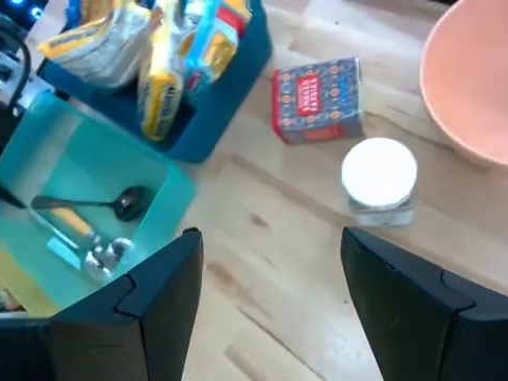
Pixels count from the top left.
[request] How far is the small spice jar from the fingertips along the camera's axes (x right, y down, z forward)? Express x, y, z in inches as the signed offset from the fingertips to it.
[reply] 2.9, -1.2, 4.2
